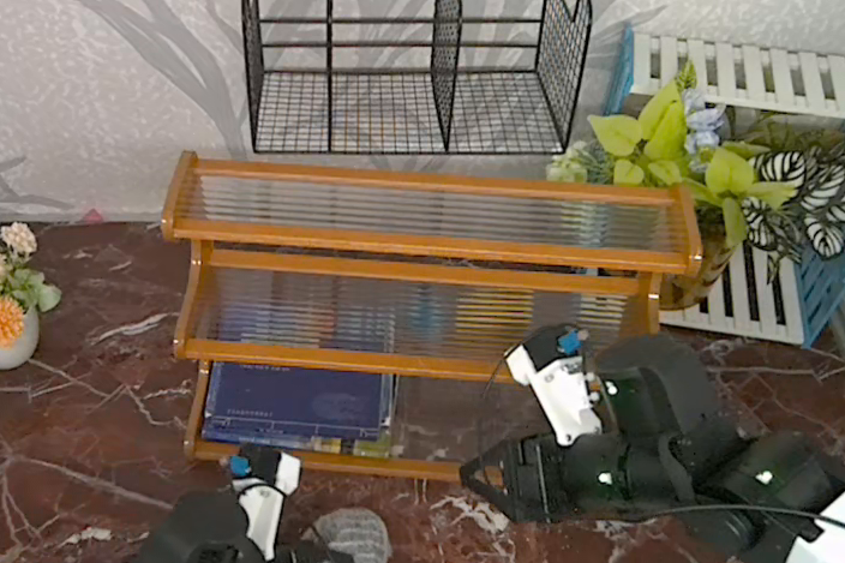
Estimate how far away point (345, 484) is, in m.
0.97
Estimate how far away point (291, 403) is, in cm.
99.4
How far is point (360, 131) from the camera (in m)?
1.18
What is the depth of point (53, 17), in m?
1.03
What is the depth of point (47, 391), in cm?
105.6
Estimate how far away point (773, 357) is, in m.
1.09
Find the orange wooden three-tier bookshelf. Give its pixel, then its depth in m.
(330, 317), 1.076 m
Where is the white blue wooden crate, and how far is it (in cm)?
(789, 294), 112.9 cm
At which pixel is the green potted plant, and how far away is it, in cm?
(673, 137), 94.3 cm
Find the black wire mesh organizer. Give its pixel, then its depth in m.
(390, 49), 1.072 m
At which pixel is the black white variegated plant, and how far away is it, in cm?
(826, 168), 91.3 cm
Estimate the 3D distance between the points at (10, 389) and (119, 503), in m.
0.22
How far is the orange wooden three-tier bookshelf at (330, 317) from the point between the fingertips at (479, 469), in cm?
36.6
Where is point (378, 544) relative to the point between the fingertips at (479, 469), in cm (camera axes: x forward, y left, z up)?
6.2, 8.5, -8.1
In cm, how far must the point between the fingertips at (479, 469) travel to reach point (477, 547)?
20.9
